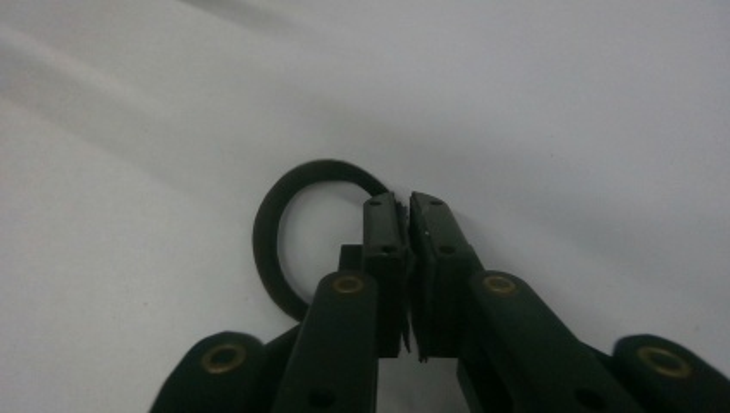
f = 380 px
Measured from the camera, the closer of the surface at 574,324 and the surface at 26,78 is the surface at 574,324.
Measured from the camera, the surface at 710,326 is 108mm away.
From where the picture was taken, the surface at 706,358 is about 106mm away.
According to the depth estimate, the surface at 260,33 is 146mm from the camera.
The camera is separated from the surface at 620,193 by 122mm.
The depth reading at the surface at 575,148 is 127mm.
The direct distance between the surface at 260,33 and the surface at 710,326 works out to 178mm.
